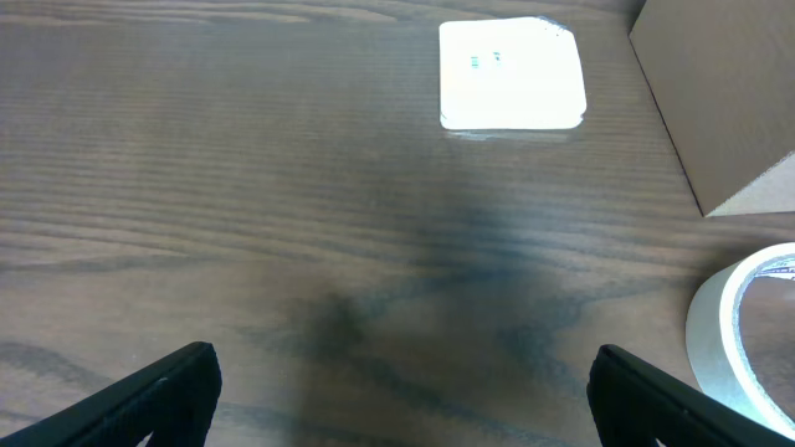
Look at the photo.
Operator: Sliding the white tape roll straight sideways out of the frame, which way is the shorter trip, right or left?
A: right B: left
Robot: A: right
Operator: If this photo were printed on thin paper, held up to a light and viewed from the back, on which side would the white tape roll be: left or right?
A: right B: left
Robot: B: left
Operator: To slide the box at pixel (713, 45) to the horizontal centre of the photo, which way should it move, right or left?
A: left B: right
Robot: A: left
